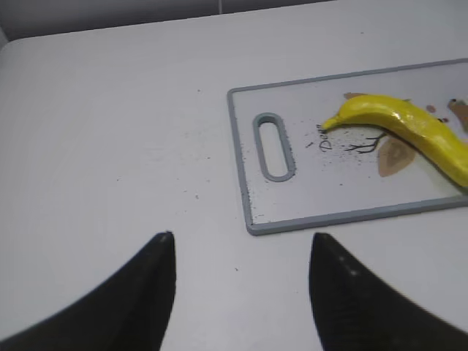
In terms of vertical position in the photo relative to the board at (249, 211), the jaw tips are further down.
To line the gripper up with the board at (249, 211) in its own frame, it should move 0.01 metres right and 0.11 metres down.
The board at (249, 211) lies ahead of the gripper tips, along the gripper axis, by 0.25 metres.
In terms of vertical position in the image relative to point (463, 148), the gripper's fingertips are further down.
